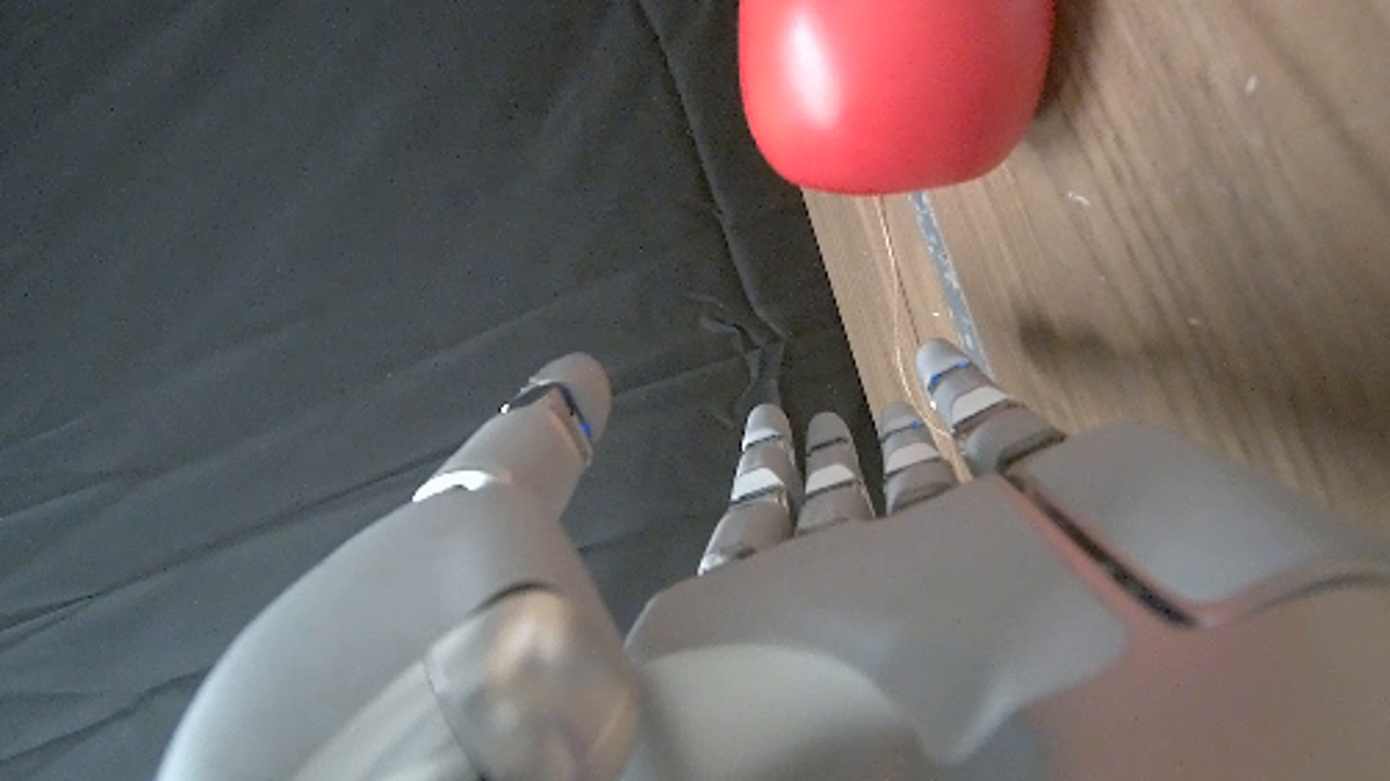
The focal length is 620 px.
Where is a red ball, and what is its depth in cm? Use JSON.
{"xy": [898, 18], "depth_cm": 12.2}
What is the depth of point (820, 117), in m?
0.14
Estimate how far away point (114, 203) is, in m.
0.64
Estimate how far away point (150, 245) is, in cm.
62.3
